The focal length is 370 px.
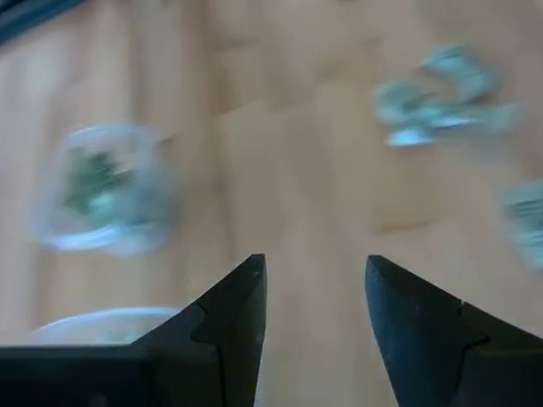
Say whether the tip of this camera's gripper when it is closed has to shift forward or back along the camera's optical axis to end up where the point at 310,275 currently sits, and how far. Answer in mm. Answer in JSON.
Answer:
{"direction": "forward", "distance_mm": 114}

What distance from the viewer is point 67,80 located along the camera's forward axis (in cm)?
40.4

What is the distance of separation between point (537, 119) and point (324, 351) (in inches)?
7.36

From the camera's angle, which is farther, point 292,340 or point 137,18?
point 137,18

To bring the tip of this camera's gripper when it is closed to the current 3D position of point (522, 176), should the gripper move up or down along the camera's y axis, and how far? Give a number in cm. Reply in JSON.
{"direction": "up", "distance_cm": 3.5}

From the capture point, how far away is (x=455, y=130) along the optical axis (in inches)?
8.97

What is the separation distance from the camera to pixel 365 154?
0.244m

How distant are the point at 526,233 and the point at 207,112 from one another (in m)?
0.244

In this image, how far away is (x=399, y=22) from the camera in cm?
28.1

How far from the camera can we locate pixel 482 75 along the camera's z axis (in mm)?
227

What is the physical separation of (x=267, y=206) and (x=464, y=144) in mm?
132

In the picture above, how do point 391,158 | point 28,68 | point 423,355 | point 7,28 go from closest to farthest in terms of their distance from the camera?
point 423,355 < point 391,158 < point 28,68 < point 7,28

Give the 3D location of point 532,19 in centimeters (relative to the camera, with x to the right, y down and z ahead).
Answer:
(17.8, -12.5, 24.2)

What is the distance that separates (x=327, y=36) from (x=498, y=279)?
0.223 metres

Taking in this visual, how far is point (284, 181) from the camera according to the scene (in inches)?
10.14

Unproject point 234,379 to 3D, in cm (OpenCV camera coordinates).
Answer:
(-0.7, 3.2, 6.6)

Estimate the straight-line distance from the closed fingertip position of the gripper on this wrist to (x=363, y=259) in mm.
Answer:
115

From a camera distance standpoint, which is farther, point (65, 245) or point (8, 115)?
point (8, 115)

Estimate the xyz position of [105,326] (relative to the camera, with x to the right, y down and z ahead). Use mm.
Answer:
(-116, 86, 258)

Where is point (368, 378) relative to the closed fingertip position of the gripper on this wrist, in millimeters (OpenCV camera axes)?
(37, 72, 80)

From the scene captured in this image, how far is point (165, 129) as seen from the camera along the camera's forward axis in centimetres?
32.1

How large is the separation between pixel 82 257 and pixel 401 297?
279 millimetres

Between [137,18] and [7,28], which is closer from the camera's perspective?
[137,18]

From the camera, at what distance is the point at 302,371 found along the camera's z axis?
20.2cm

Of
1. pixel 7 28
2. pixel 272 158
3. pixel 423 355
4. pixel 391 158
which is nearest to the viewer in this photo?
pixel 423 355

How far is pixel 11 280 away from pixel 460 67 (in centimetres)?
38.0

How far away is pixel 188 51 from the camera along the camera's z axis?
0.353 metres
